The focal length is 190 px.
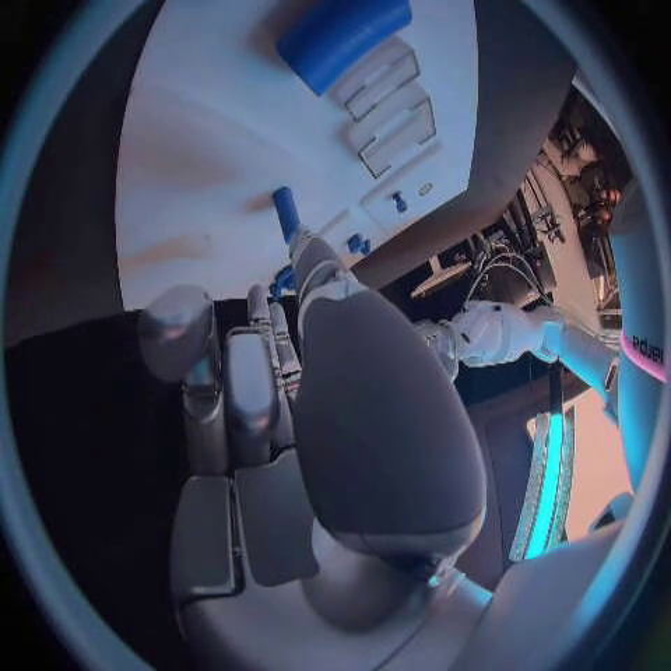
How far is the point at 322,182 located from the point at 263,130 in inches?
3.00

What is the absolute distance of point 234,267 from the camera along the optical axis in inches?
8.63

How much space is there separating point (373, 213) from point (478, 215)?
0.405 metres

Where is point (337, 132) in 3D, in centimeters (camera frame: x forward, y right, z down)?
(11.6, 0.5, -12.8)

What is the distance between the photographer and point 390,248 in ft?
1.296

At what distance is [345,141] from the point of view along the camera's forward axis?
0.127 metres

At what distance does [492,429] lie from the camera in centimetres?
198.1

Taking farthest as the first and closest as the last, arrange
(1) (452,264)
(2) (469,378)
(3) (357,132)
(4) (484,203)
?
(2) (469,378) → (1) (452,264) → (4) (484,203) → (3) (357,132)

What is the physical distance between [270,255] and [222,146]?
0.147 metres

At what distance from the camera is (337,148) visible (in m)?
0.131

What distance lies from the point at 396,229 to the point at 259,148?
27.4cm

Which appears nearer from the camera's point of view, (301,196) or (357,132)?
(357,132)

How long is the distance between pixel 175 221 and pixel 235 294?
170 millimetres

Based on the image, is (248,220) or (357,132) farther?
(248,220)

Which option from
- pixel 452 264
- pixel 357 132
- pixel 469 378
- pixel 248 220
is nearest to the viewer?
pixel 357 132

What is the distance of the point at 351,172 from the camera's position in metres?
0.161

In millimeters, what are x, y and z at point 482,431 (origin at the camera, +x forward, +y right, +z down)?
(2055, 2181, 1122)

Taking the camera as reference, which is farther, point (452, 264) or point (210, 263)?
point (452, 264)

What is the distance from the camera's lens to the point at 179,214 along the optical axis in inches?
4.47

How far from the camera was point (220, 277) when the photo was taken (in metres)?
0.221

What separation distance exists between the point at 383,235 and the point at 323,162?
0.663ft

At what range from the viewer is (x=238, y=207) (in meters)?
0.143

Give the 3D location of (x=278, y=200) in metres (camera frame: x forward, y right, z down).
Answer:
(0.142, -0.045, -0.092)
